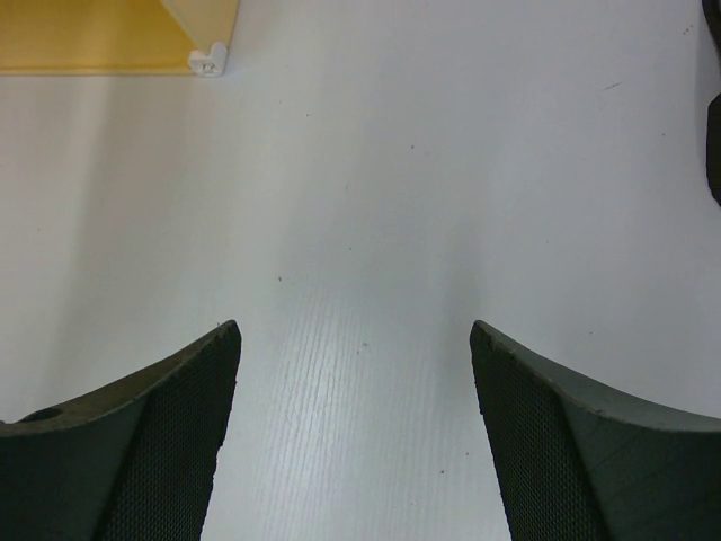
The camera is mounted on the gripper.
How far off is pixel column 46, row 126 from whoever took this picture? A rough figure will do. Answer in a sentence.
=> In this image, the depth of pixel column 46, row 126 is roughly 424 millimetres.
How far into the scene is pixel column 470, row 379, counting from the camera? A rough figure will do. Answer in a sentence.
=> Along the camera's viewing axis, pixel column 470, row 379 is 296 millimetres out.
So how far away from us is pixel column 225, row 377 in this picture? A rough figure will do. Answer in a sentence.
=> Pixel column 225, row 377 lies at roughly 132 millimetres from the camera.
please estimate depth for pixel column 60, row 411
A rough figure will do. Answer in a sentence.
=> Pixel column 60, row 411 appears at a camera distance of 79 millimetres.
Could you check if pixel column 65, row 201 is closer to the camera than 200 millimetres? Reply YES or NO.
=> NO
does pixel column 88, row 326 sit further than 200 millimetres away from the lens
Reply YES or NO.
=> YES
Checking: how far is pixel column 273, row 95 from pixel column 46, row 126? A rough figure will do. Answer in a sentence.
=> The distance of pixel column 273, row 95 from pixel column 46, row 126 is about 236 millimetres.
